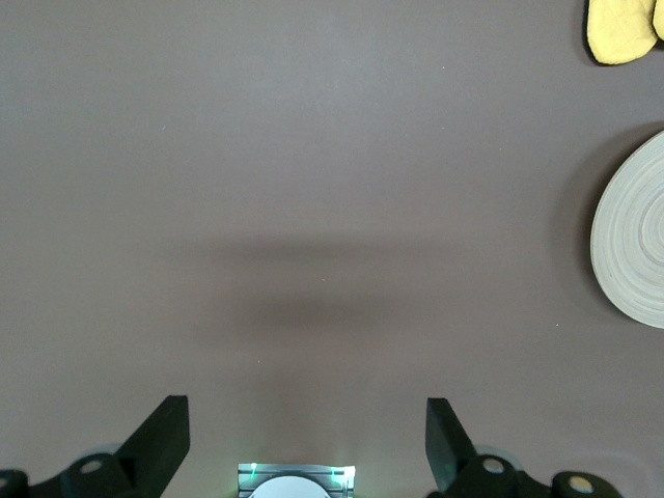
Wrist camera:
is pixel x=257, y=76 further away than 9 inches from cam
[A] Yes
[B] No
-> [A] Yes
Which object, pixel x=446, y=336 or pixel x=119, y=62, has more distance to the camera?
[A] pixel x=446, y=336
[B] pixel x=119, y=62
-> [A] pixel x=446, y=336
Estimate how far from the lens pixel x=156, y=189 is.
[A] 34 inches
[B] 21 inches
-> [B] 21 inches
Distance of pixel x=500, y=54 from the lens?
[A] 29 inches
[B] 43 inches
[C] 20 inches
-> [C] 20 inches
